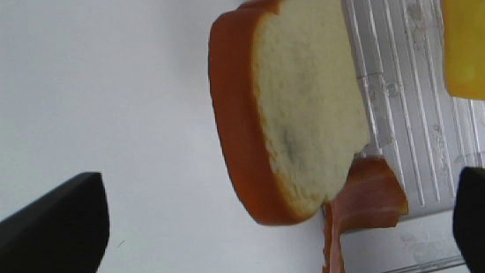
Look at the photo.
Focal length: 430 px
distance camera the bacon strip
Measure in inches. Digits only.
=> 11.6
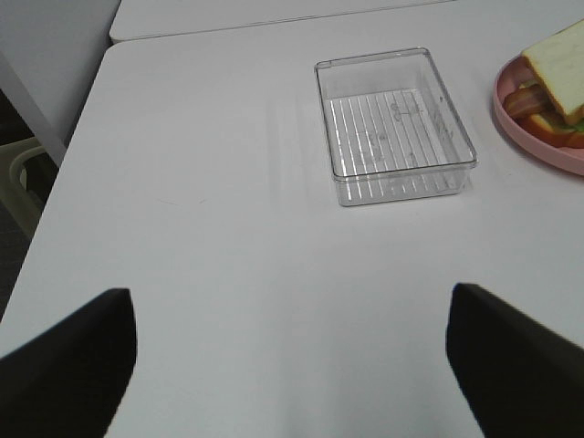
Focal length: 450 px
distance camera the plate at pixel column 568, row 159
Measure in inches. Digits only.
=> 16.8
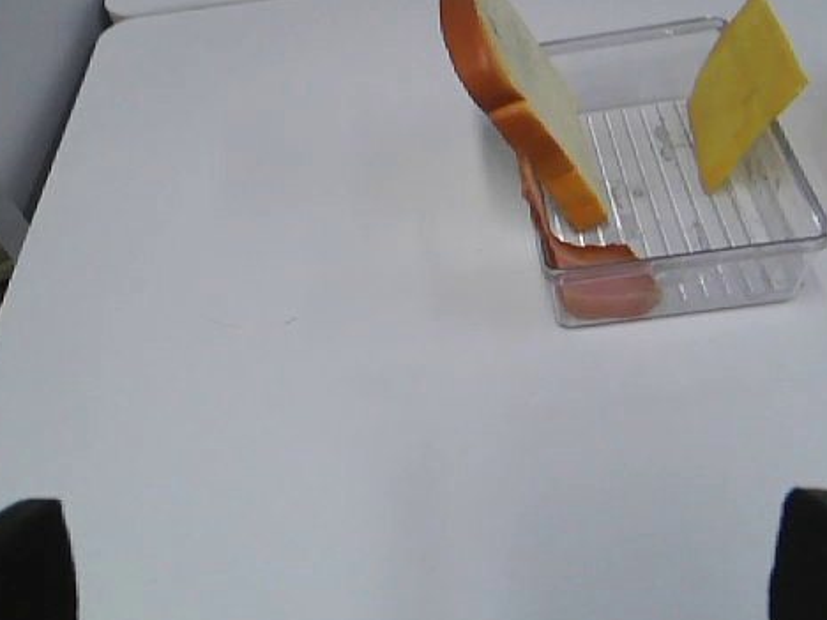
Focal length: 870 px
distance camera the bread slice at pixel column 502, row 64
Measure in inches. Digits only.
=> 15.9
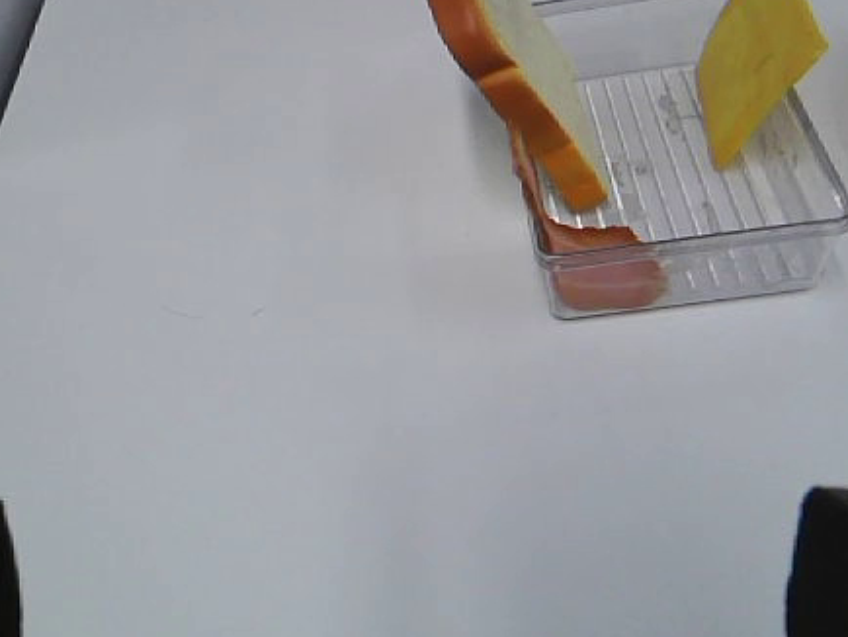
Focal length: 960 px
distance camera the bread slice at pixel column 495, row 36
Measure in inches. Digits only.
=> 15.9
